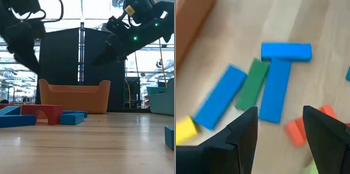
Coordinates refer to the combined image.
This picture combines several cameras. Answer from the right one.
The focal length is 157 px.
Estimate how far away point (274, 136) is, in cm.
21.4
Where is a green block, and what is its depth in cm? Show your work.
Pixel: (252, 83)
Edges: (243, 110), (261, 61)
Size in the image = sqrt((261 - 243)^2 + (110 - 61)^2) = 52 px
Real size: about 7.6 cm
Depth = focal length * real size / size in the image = 157 * 7.6 / 52 = 22.9 cm
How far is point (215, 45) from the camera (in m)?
0.247
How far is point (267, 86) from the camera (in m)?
0.219
